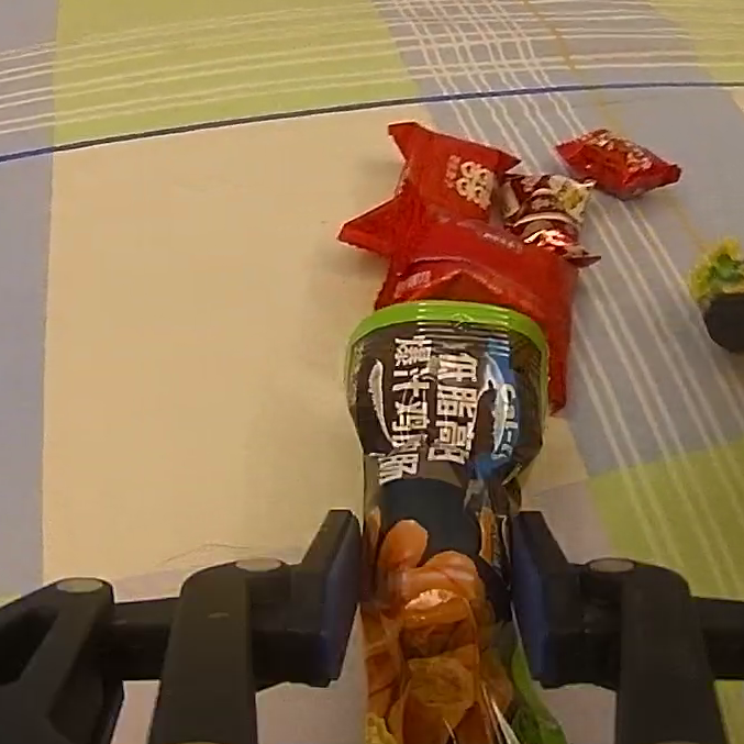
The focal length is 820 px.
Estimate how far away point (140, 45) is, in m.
0.328
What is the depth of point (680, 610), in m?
0.088
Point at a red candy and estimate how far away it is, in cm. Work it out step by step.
Position in the image: (603, 158)
Edges: (570, 140), (657, 187)
Apparent size = √((657 - 570)² + (187 - 140)²) = 99 px
True size ≈ 3.6 cm
Depth = focal length × true size / apparent size = 820 × 3.6 / 99 = 29.8 cm
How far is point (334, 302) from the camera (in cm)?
24.7
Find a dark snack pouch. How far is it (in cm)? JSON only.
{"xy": [445, 381], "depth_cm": 16.6}
